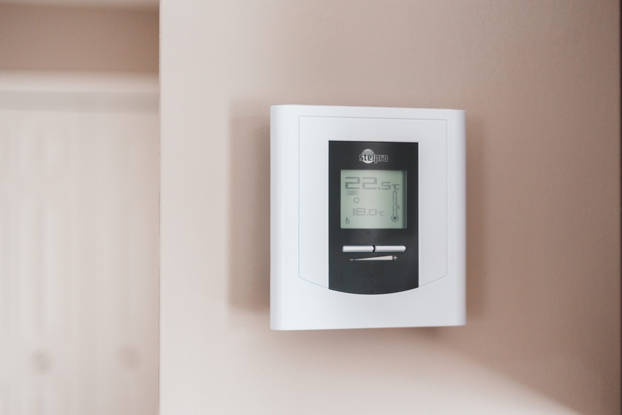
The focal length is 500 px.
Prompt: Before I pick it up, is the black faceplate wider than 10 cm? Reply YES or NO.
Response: NO

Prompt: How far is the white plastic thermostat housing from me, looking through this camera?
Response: about 27.2 cm

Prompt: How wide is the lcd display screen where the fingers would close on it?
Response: about 3.6 cm

